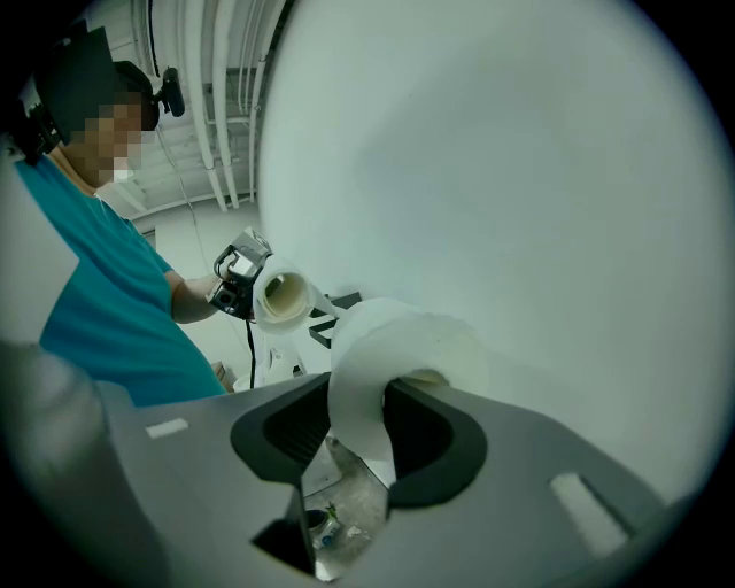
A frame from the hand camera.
### How far does pixel (432,397) sit from pixel (374,262)? Use inches.
Approximately 8.5 inches.

### Estimate depth: pixel (373,168). Use inches.
It's about 8.1 inches away.

### Give the depth of pixel (455,379) relative to the camera. Use inches.
3.7 inches, roughly.

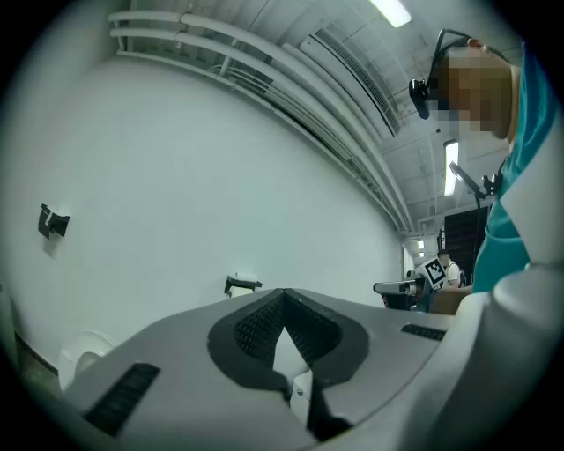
### How far does pixel (200,250) sit from pixel (334,269)? Use inches.
Approximately 42.3 inches.

### Estimate depth: pixel (334,269). Use inches.
It's about 44.8 inches away.

### Give the depth of pixel (275,173) relative to the camera. Use inches.
37.4 inches, roughly.

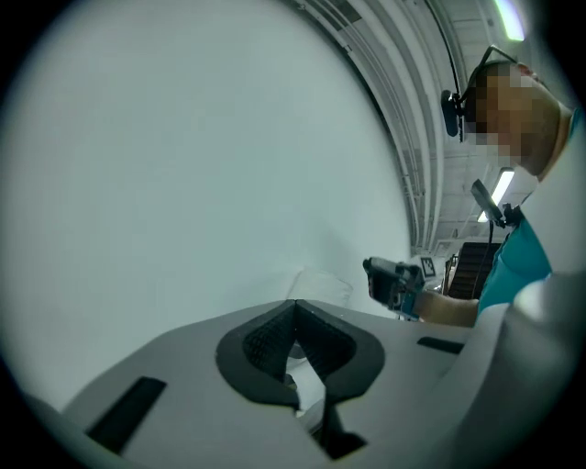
### How far does pixel (422,241) sit from pixel (251,141)? Use inches.
Approximately 160.1 inches.

### Estimate depth: pixel (214,333). Use inches.
It's about 2.2 inches away.

### Give the depth of pixel (231,170) relative to the camera. Use inches.
6.8 inches, roughly.

